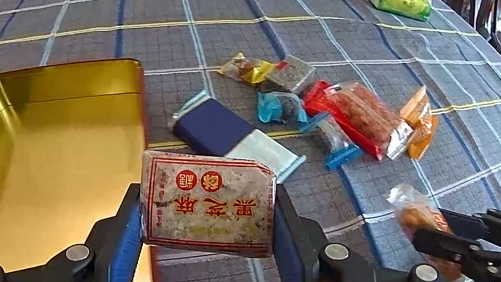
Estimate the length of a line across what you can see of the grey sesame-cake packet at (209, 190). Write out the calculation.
Real size ≈ 3.3 cm
Edge pixels: (202, 250), (213, 157)
Apparent size = √((213 − 202)² + (250 − 157)²) = 94 px
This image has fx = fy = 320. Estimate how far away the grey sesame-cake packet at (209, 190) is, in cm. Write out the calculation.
Depth = focal length × real size ÷ apparent size = 320 × 3.3 ÷ 94 = 11.2 cm
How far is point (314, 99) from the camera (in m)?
0.34
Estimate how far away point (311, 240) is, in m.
0.08
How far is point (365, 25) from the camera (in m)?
0.48
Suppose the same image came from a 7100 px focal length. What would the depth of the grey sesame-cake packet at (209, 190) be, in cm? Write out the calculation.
Depth = focal length × real size ÷ apparent size = 7100 × 3.3 ÷ 94 = 249.3 cm
